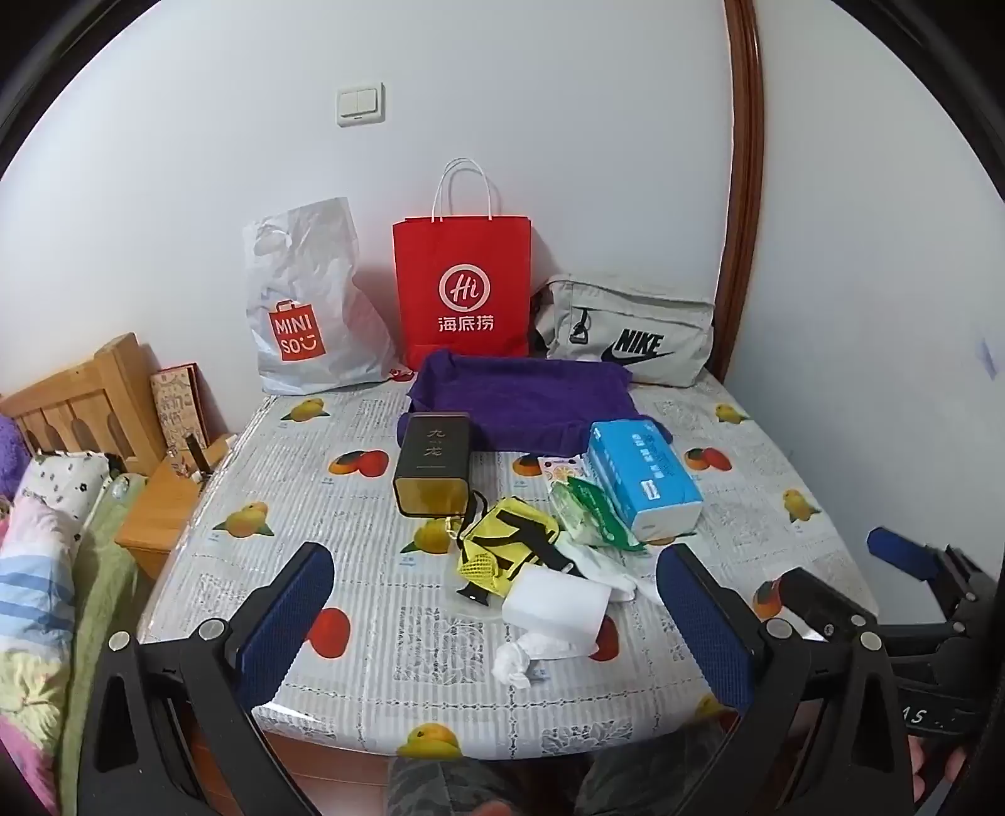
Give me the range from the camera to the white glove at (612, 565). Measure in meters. 0.357 m
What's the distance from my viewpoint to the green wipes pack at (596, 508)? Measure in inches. 15.9 in
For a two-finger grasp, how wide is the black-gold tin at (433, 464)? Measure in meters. 0.080 m
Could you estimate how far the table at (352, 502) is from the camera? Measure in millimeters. 440 mm
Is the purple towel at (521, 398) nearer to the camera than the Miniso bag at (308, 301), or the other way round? the Miniso bag
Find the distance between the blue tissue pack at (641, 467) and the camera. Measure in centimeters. 41.0 cm
